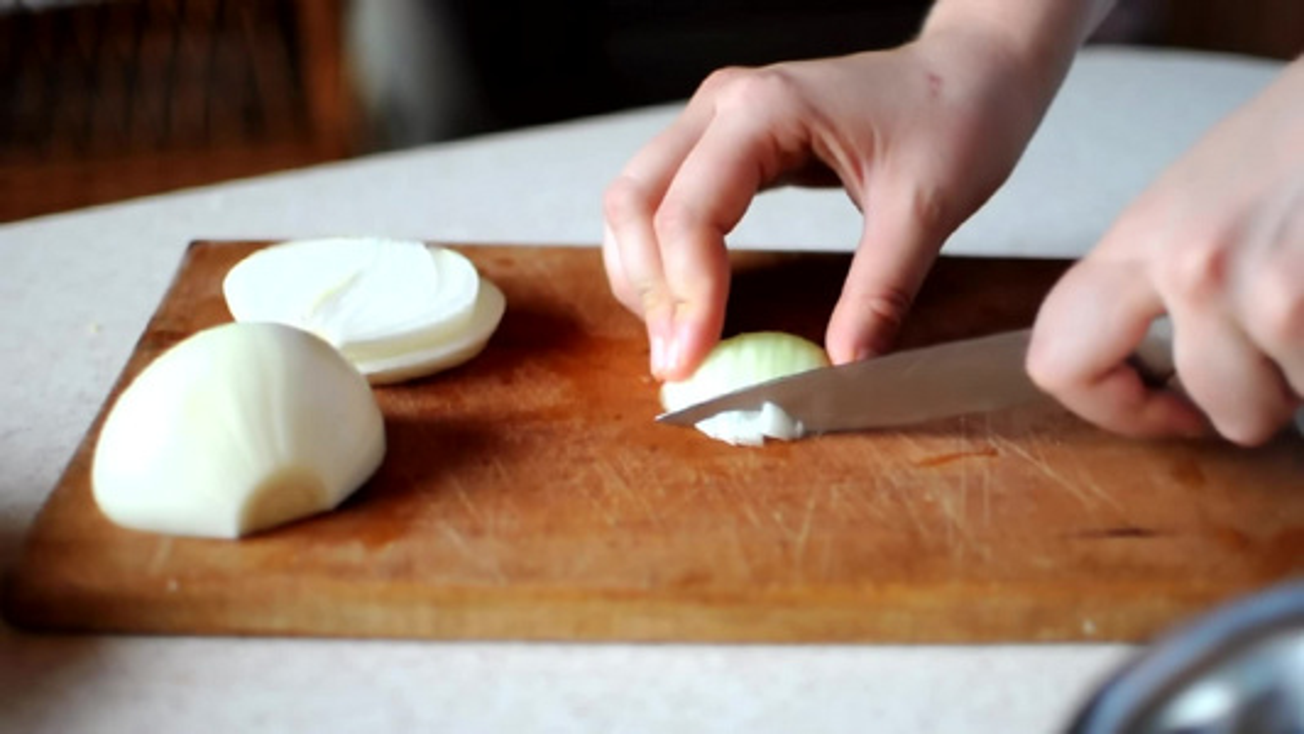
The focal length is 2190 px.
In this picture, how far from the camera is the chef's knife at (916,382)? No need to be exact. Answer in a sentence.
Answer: Its depth is about 62 cm.
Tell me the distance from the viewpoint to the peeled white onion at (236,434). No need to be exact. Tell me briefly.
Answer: Close to 56 cm.
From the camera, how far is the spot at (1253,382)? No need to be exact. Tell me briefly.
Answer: Depth: 56 cm.
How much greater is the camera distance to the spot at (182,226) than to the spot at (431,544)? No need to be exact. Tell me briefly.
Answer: Looks like 21 cm.
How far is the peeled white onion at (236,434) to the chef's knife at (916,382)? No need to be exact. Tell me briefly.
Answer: Roughly 19 cm in a straight line.
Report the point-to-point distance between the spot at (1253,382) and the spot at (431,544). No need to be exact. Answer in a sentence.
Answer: I'd say 22 cm.
